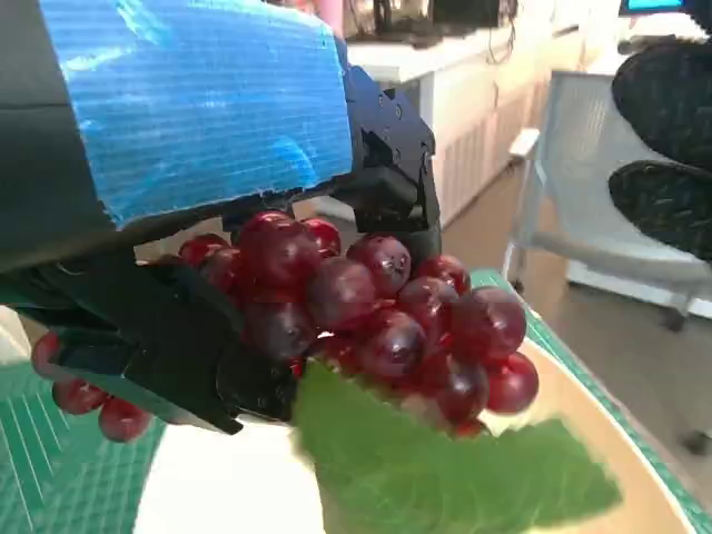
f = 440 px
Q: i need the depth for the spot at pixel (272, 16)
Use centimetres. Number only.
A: 6.9
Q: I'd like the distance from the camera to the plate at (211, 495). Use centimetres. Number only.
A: 23.0
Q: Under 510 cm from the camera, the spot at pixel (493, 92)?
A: yes
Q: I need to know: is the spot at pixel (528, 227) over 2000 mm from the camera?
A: no
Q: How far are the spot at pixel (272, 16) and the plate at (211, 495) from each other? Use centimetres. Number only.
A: 23.6
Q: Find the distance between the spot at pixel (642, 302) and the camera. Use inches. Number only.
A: 63.7
